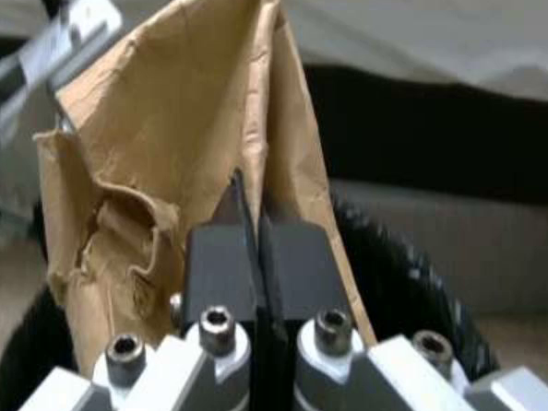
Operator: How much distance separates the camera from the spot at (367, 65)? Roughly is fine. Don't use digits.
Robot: six hundred thirty-one millimetres
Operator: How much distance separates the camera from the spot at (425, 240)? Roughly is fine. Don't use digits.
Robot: seven hundred forty-eight millimetres
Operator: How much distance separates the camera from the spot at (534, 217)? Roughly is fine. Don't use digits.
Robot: seven hundred sixty-eight millimetres
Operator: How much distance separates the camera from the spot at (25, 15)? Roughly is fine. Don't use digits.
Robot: five hundred seventy-one millimetres
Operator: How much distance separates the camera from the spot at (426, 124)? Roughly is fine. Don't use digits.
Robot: six hundred ninety millimetres
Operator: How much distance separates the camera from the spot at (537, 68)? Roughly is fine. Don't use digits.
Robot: six hundred forty-one millimetres
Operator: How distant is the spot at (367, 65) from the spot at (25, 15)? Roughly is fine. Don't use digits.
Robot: four hundred sixty-seven millimetres
